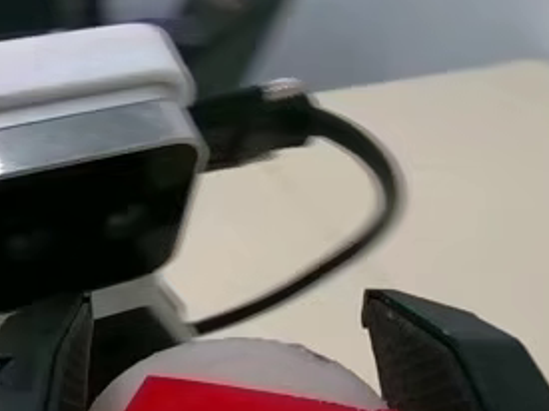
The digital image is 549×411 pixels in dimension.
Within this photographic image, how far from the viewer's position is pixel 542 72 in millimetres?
849

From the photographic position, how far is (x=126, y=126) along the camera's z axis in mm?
122

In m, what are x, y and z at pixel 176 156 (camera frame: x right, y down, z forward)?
(-0.016, -0.008, 0.127)

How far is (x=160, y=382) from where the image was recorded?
95 mm

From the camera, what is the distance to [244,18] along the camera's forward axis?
3.187ft

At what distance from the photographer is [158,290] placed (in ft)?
0.526

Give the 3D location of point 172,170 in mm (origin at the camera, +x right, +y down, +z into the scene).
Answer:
(-17, -6, 130)

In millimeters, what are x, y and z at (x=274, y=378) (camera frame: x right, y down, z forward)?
(0, 21, 96)

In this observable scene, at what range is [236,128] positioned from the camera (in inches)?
5.88

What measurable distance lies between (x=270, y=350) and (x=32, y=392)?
39 millimetres

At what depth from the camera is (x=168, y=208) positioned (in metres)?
0.138

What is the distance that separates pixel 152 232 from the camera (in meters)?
0.141

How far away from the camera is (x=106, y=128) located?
0.395 feet
